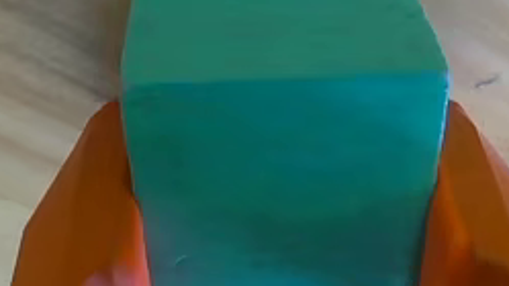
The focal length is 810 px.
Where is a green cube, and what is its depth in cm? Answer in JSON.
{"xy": [276, 113], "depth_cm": 10.2}
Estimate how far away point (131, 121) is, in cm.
10.3
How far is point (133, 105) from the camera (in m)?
0.101
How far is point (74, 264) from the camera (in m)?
0.098
